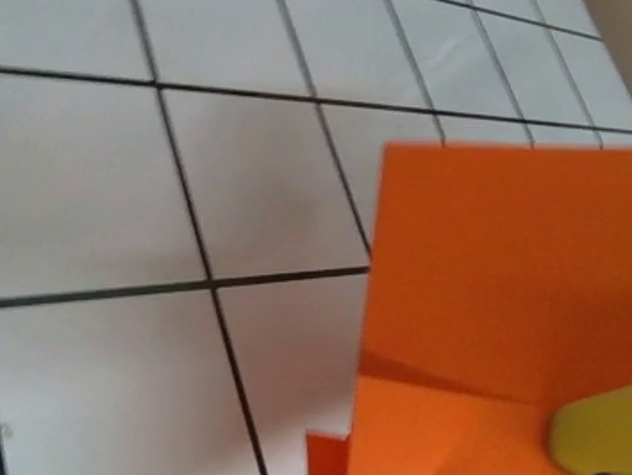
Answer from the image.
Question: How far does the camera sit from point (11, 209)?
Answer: 25.5 centimeters.

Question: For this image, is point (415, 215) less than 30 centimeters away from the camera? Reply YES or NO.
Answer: YES.

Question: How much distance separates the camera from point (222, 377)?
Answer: 28.2 centimeters.

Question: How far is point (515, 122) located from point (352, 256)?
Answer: 22.2 centimeters.

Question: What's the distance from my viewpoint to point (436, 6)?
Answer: 52.3 centimeters.

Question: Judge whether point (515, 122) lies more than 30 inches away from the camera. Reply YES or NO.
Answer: NO.

